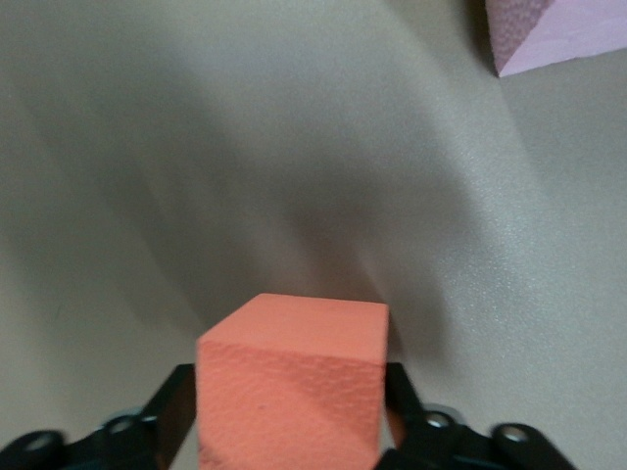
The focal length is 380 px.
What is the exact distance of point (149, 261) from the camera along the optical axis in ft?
0.623

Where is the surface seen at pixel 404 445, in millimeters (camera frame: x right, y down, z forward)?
(22, 52, 94)

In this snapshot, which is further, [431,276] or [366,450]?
[431,276]

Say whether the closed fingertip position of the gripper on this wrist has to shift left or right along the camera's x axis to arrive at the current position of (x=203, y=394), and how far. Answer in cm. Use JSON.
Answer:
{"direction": "left", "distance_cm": 2.5}

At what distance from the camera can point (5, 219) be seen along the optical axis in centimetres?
20.7

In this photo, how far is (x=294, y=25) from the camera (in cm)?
16.4

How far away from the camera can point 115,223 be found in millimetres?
192

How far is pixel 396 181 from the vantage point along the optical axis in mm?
161

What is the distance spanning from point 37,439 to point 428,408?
0.112 meters

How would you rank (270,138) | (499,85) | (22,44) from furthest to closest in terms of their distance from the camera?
1. (22,44)
2. (270,138)
3. (499,85)

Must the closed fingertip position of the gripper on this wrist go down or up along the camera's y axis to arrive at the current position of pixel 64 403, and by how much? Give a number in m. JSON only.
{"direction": "down", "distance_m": 0.034}

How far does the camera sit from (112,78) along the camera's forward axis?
0.185 metres

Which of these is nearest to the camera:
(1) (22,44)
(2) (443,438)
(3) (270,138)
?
(2) (443,438)

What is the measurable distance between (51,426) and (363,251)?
20.5 centimetres

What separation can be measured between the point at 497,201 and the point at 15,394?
0.276m

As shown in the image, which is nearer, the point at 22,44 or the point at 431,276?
the point at 431,276

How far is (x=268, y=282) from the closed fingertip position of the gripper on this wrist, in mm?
42

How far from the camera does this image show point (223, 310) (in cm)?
18.4

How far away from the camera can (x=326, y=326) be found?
13.2 cm

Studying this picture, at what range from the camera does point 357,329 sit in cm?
13.1

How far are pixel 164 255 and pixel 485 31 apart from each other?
17.3cm

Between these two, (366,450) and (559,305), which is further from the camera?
(559,305)

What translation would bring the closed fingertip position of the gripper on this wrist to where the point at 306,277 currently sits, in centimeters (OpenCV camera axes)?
(0.6, -4.1, 0.9)

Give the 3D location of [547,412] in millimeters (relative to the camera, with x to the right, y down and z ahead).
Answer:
(96, 73, 156)

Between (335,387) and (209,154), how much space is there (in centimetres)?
12.1

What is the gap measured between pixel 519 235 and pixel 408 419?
0.285 ft

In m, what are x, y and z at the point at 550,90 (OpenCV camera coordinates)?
(0.091, -0.057, 0.145)
